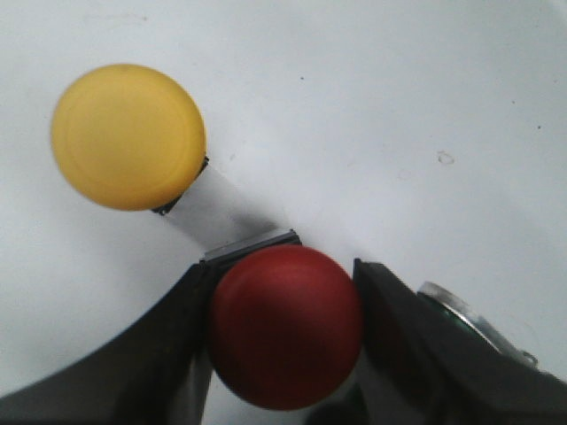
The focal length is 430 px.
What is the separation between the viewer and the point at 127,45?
18.4 centimetres

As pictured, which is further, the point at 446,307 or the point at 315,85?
the point at 315,85

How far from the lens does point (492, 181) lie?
0.726 feet

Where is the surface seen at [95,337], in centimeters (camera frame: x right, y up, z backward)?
(-7.8, -6.0, -18.0)

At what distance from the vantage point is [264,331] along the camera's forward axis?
100 millimetres

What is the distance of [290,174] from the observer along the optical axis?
0.651ft

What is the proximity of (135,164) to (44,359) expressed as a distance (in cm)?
11.4

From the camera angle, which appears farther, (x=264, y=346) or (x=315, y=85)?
(x=315, y=85)

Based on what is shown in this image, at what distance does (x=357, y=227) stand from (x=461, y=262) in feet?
0.188

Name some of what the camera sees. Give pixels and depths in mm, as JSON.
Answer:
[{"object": "white table", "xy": [399, 98], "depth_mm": 211}, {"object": "red button", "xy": [285, 327], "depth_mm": 100}, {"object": "yellow button", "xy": [128, 135], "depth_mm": 112}]

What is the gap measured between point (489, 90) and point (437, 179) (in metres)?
0.053

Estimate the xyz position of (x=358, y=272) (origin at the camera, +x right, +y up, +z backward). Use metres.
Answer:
(0.020, -0.022, -0.119)

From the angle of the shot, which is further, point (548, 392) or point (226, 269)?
point (226, 269)

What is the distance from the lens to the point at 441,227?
215 mm

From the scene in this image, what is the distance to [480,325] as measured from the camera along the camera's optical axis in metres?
0.137

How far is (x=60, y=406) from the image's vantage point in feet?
0.193

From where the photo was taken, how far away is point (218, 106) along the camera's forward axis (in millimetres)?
192

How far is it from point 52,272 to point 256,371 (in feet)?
0.384
